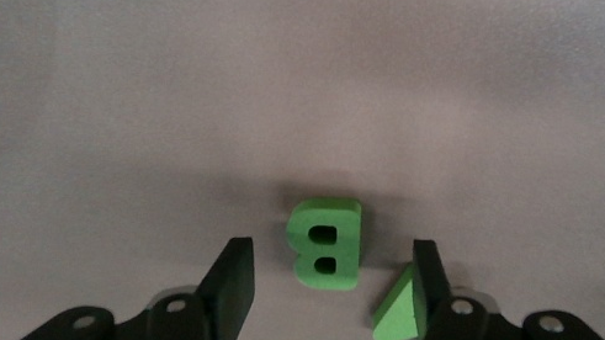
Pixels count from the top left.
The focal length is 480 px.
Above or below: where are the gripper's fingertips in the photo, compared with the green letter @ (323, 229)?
below
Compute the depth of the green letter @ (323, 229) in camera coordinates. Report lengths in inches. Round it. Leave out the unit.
7
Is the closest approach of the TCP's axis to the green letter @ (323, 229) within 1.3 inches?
yes
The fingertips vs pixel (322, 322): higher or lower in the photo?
higher
